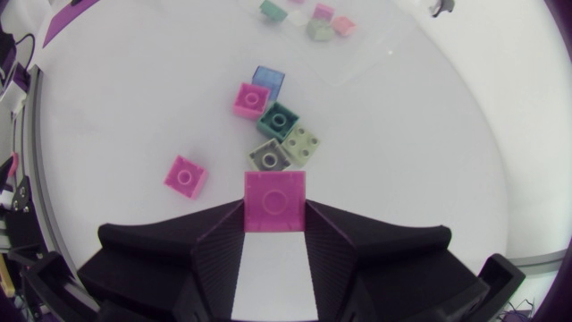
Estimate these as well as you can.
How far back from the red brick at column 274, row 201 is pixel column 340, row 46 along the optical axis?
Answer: ~187 mm
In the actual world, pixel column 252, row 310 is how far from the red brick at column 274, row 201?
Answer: ~153 mm
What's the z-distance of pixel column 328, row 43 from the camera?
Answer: ~282 mm
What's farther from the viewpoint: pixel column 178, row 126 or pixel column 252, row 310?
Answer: pixel column 178, row 126
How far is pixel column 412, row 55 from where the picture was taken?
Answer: ~332 mm
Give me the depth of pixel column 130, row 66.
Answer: ~214 mm
